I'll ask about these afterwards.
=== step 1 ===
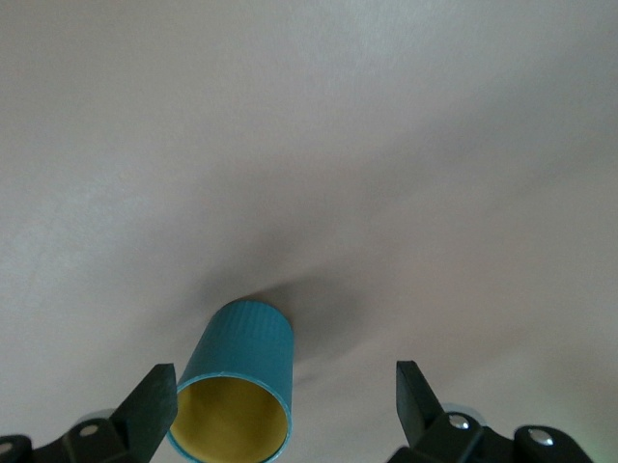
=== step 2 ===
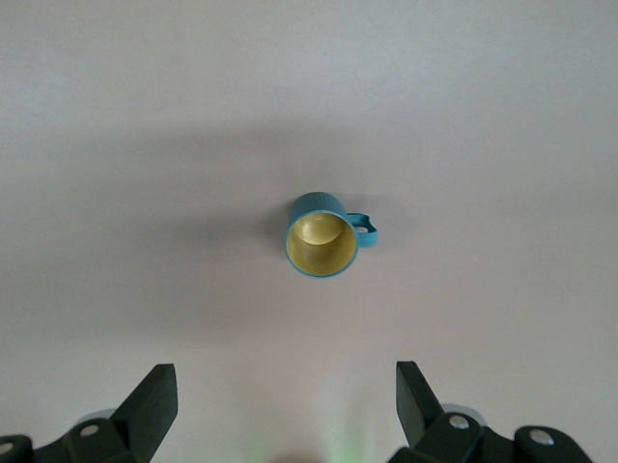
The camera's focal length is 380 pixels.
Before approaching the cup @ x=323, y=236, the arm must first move 31mm to the right and 16mm up.
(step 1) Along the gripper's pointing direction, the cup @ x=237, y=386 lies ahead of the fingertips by 113mm.
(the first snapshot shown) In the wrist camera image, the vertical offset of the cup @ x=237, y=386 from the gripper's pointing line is 71mm down.
